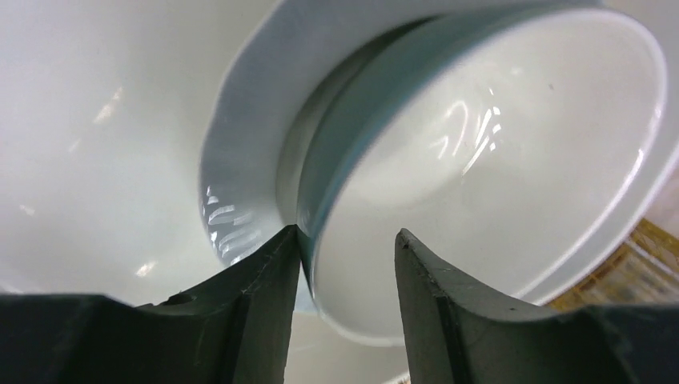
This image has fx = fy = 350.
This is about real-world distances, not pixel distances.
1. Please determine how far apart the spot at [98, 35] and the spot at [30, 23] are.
Close to 2 centimetres.
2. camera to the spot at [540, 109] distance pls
Maybe 17 centimetres.
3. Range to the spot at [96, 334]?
Approximately 3 centimetres.
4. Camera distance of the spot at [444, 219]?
Roughly 21 centimetres.
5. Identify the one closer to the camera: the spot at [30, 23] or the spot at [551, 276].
Should be the spot at [30, 23].
